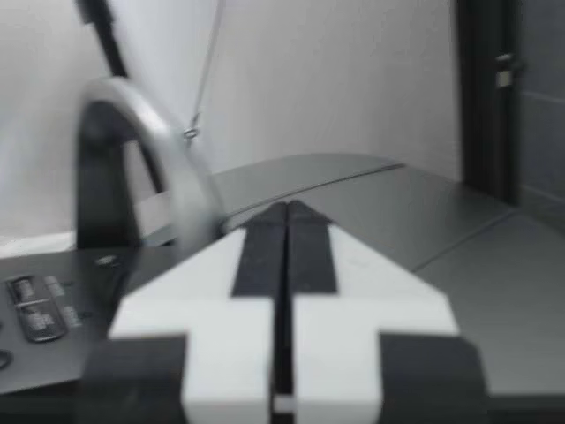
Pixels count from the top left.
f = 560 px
[request] In terms of distance to the camera, which is greater: the silver curved handle @ (150, 132) or the surface at (523, 263)?
[reply] surface at (523, 263)
[request] Estimate the distance from the camera to the surface at (205, 242). [centimetres] A rough figure will do.
[reply] 14
[request] please estimate depth for the surface at (540, 39)
[centimetres] A rough figure will do.
[reply] 23
[request] i need the depth for the surface at (508, 87)
[centimetres] A rough figure will do.
[reply] 24
[request] I'd like the distance from the camera to the surface at (163, 332). [centimetres] A rough figure will do.
[reply] 6
[request] Is the surface at (64, 96) less than 140 centimetres away from where the picture was taken? Write 1 for yes and 0 for no.
[reply] 1
[request] Find out if the surface at (124, 87) is farther than 30 centimetres from the camera
Write 1 for yes and 0 for no.
[reply] 0
[request] How much is the distance from the silver curved handle @ (150, 132) to the surface at (163, 332)? [centimetres] A rough figure will do.
[reply] 9
